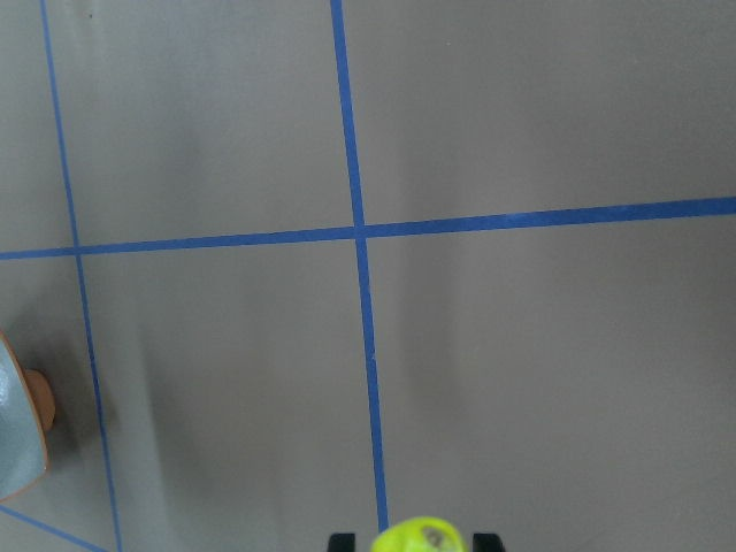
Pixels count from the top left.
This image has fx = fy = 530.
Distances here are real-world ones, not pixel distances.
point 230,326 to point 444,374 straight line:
22.4 centimetres
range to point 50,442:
72.7 centimetres
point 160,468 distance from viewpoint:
60.6 centimetres
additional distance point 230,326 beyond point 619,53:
20.0 centimetres
